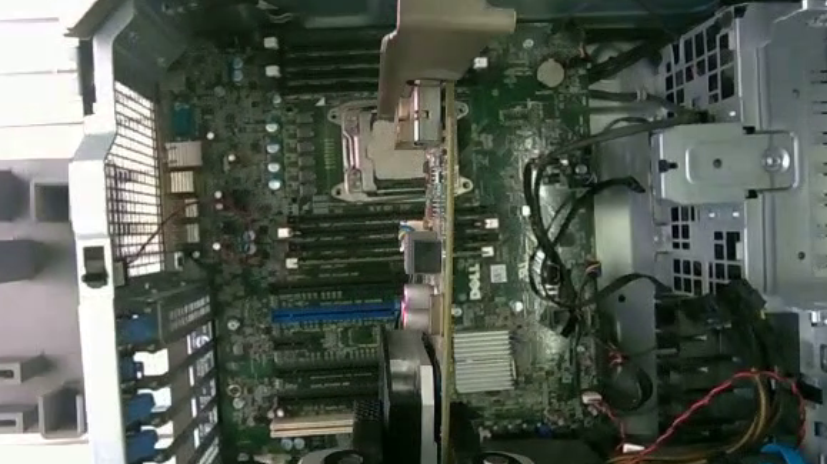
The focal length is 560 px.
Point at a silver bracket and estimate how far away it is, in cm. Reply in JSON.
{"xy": [707, 162], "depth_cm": 33.9}
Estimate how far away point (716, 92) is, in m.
0.366
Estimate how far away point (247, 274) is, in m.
0.412
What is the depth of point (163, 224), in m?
0.374
